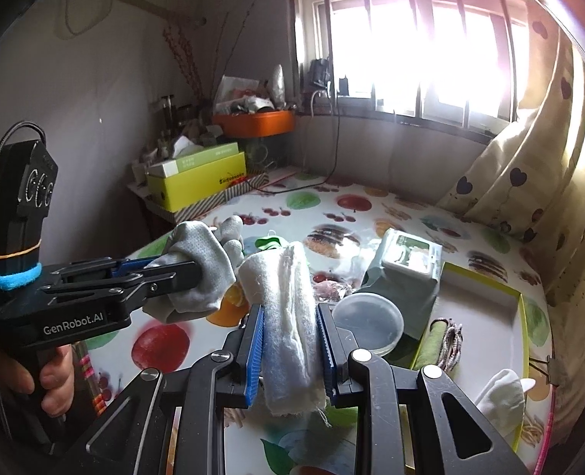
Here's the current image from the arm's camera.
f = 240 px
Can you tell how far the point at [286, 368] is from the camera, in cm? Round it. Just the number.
9

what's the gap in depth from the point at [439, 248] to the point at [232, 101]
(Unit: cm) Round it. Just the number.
41

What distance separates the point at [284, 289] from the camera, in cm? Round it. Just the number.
12

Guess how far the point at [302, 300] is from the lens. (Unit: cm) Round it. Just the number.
12

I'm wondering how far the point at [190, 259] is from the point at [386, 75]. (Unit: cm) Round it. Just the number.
72

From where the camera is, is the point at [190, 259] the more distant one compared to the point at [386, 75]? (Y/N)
N

